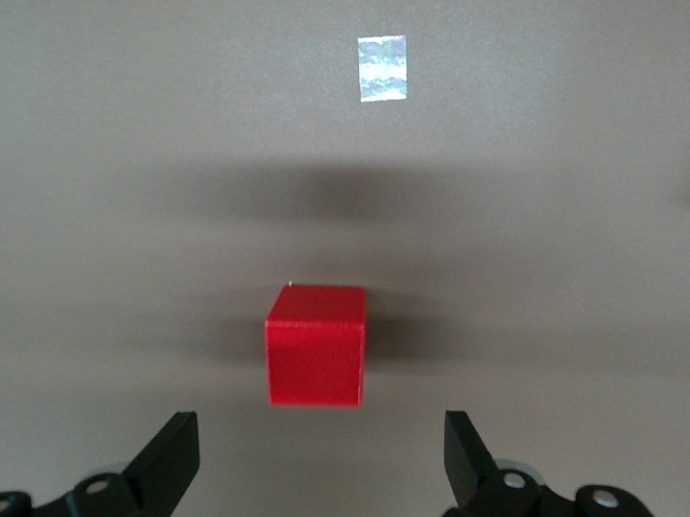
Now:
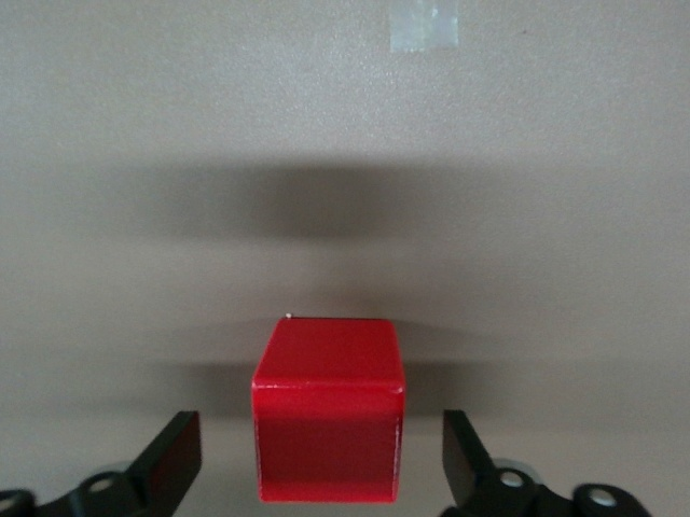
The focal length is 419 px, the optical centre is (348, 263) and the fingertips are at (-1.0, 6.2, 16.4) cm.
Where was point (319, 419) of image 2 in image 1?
[309, 347]
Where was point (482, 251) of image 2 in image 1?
[438, 235]
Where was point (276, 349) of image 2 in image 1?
[281, 303]
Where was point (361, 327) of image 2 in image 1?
[342, 291]
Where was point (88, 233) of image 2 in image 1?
[140, 217]
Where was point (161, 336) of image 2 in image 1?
[196, 297]
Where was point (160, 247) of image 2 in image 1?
[194, 229]
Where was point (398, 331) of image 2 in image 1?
[371, 295]
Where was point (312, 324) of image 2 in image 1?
[307, 289]
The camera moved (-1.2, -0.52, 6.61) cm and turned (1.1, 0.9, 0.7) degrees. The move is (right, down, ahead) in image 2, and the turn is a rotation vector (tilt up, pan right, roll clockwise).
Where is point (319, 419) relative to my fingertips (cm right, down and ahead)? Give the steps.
Same point in image 1: (309, 347)
Lens distortion: small
Without the rotation = (309, 347) rotated by (-1.1, -0.9, -0.7) degrees = (303, 356)
Shift in y = 356 − 419 = -63 px
Pixels from centre = 356 − 263 = 93 px
Depth = (focal length × move down − pixels from centre × move ahead) ÷ shift = (419 × (-0.52) − 93 × 6.61) ÷ (-63) = (-217.88 − 614.73) ÷ (-63) = -832.61 ÷ (-63) = 13.2 cm
Right of the camera = (x − centre x) × depth ÷ focal length = (319 − 348) × 13.2 ÷ 419 = -0.9 cm
Down from the camera = (y − centre y) × depth ÷ focal length = (419 − 263) × 13.2 ÷ 419 = 4.9 cm
From the fingertips = (right, down, depth) − fingertips = (-0.9, 4.9, 13.2) − (-1.0, 6.2, 16.4) = (0.1, -1.3, -3.2) cm
Between the fingers? maybe
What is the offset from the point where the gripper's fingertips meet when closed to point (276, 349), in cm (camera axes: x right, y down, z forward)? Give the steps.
Same point in image 1: (281, 303)
Lens distortion: small
Without the rotation = (281, 303) rotated by (-1.1, -0.9, -0.7) degrees = (275, 312)
Shift in y = 312 − 349 = -37 px
Pixels from centre = 312 − 263 = 49 px
Depth = (focal length × move down − pixels from centre × move ahead) ÷ shift = (419 × (-0.52) − 49 × 6.61) ÷ (-37) = (-217.88 − 323.89) ÷ (-37) = -541.77 ÷ (-37) = 14.6 cm
Right of the camera = (x − centre x) × depth ÷ focal length = (276 − 348) × 14.6 ÷ 419 = -2.5 cm
Down from the camera = (y − centre y) × depth ÷ focal length = (349 − 263) × 14.6 ÷ 419 = 3.0 cm
From the fingertips = (right, down, depth) − fingertips = (-2.5, 3.0, 14.6) − (-1.0, 6.2, 16.4) = (-1.5, -3.2, -1.8) cm
Between the fingers? no
